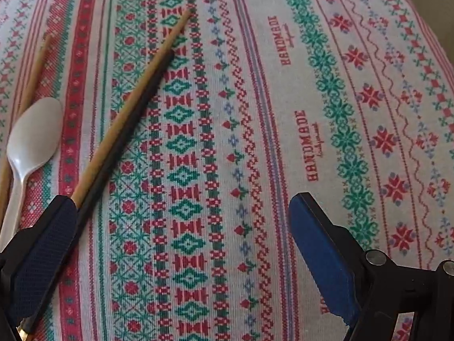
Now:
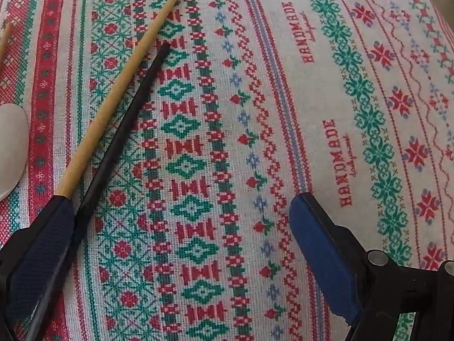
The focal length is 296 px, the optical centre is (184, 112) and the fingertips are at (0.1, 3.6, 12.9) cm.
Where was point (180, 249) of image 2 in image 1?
[172, 207]
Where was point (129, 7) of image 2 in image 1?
[144, 23]
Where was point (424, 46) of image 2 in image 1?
[400, 48]
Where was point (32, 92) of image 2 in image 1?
[67, 89]
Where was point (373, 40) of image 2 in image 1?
[348, 45]
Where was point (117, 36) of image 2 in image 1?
[135, 46]
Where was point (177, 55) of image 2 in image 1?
[179, 60]
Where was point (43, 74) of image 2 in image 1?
[76, 75]
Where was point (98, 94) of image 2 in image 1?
[117, 90]
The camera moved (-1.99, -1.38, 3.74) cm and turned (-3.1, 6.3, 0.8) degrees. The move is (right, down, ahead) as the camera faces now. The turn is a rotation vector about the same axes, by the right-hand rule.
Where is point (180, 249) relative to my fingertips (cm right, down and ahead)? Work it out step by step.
Same point in image 1: (172, 207)
Lens distortion: too large to triangulate
Estimated depth ≈ 11.1 cm
Right of the camera ≈ -0.2 cm
Down from the camera ≈ 5.5 cm
Offset = (right, down, depth) - fingertips = (-0.2, 5.5, 11.1) - (0.1, 3.6, 12.9) = (-0.3, 1.9, -1.8) cm
Would the fingertips close on that exact spot? maybe
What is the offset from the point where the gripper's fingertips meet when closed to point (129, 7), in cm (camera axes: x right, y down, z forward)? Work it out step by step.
Same point in image 1: (144, 23)
Lens distortion: small
With the camera's turn undone = (144, 23) rotated by (3.1, -6.3, -0.8) degrees = (108, 4)
Parallax in x = 108 - 129 = -21 px
Pixels from centre = 108 - 184 = -76 px
Depth = (focal length * move right - pixels from centre * move ahead) / parallax = (296 * (-1.99) - (-76) * 3.74) / (-21) = (-589.04 - (-284.24)) / (-21) = -304.8 / (-21) = 14.5 cm
Right of the camera ≈ -2.9 cm
Down from the camera ≈ -5.4 cm
Offset = (right, down, depth) - fingertips = (-2.9, -5.4, 14.5) - (0.1, 3.6, 12.9) = (-3.0, -9.0, 1.6) cm
Would the fingertips close on that exact spot? no
